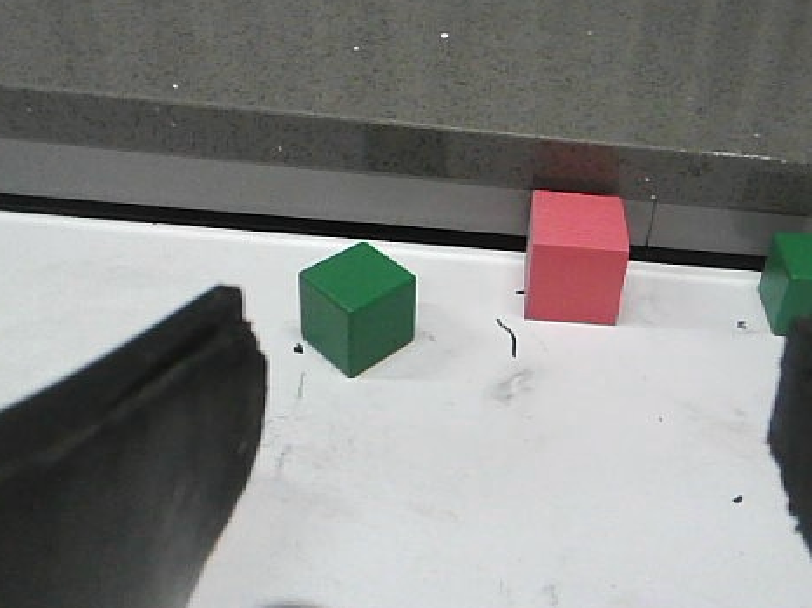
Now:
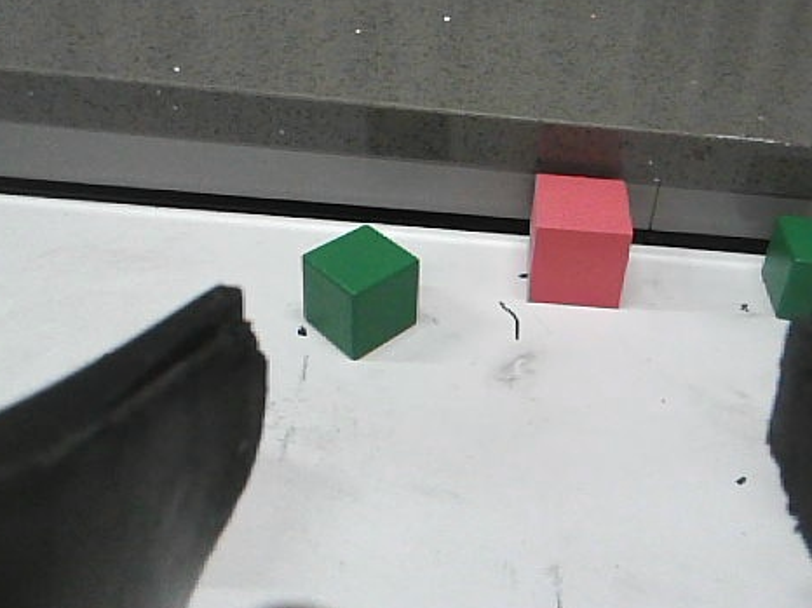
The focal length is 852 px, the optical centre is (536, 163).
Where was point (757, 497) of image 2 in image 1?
[753, 516]
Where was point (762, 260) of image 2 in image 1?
[759, 276]
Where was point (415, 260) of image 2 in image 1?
[412, 277]
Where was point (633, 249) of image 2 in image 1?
[630, 266]
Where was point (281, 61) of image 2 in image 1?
[279, 78]
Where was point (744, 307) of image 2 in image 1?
[741, 324]
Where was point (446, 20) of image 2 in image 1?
[444, 36]
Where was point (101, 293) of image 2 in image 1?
[98, 310]
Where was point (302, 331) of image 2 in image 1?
[298, 349]
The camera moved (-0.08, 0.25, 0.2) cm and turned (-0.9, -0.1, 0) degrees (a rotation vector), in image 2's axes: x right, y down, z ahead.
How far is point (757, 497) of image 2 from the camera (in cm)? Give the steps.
Match in image 1: (753, 516)
Lens distortion: small
Corrected for the turn = (753, 516) rotated by (0.9, 0.1, 0) degrees = (753, 501)
Shift in x = 753 - 757 = -4 px, too small to triangulate
Estimated depth ≈ 43.4 cm
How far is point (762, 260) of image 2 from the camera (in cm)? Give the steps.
Match in image 1: (759, 276)
Lens distortion: small
Corrected for the turn = (759, 276) rotated by (0.9, 0.1, 0) degrees = (760, 262)
Shift in x = 760 - 762 = -2 px, too small to triangulate
Estimated depth ≈ 60.2 cm
